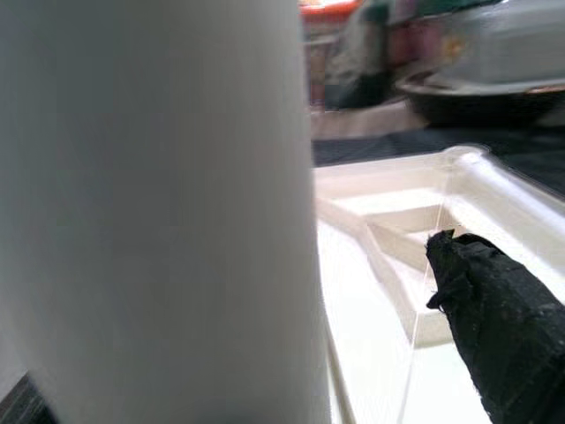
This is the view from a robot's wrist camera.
How far does the camera sit from the point at <85, 149>?
Options: 0.099 m | 0.026 m | 0.013 m | 0.050 m
0.050 m
Need depth of the point at <72, 217> from the camera.
Options: 0.511 m | 0.113 m | 0.053 m | 0.241 m
0.053 m
Distance from camera to the point at <49, 40>: does it exceed 0.1 m?
Options: Yes | No
No
Tell me how far into the scene the point at <252, 221> sits, measured from the camera.
Options: 0.096 m | 0.064 m
0.064 m
Can you tell how far the point at <530, 334> is from the camera?
Options: 0.043 m | 0.063 m
0.063 m
What's the range from the camera to the point at <232, 101>?
Options: 0.116 m | 0.057 m | 0.028 m
0.057 m
